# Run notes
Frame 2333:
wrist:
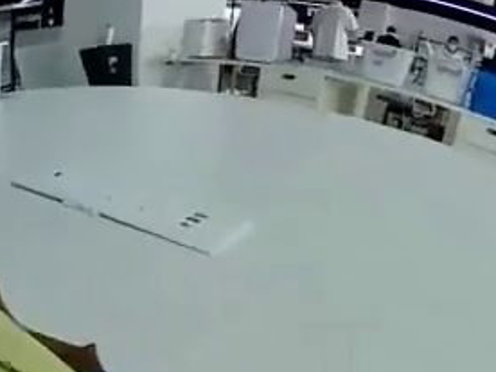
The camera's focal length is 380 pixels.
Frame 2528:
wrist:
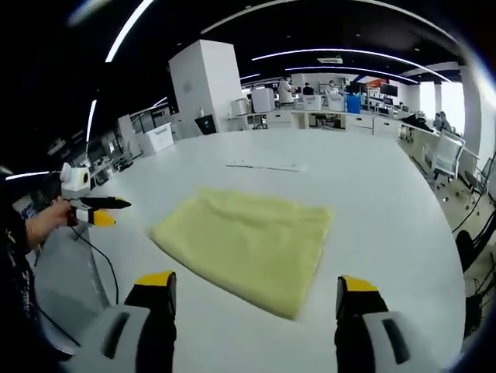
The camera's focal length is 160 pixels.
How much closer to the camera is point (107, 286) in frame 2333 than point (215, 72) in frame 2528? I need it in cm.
196.7 cm
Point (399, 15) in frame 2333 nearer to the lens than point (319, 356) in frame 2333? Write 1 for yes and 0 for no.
0
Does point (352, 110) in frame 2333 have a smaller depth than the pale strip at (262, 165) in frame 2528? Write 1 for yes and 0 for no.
0
